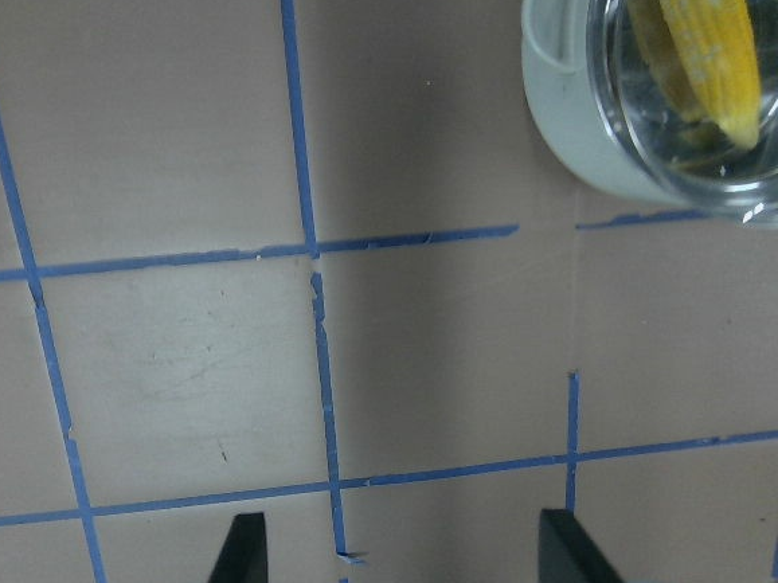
From the wrist camera, does the corn seen at (x=707, y=22) show up left or right of the gripper?
=> Right
if the hand moves 800 millimeters straight ahead, does it still fall short of the lid
=> Nope
Should you shift left or right to be lined up with the lid?
=> Right
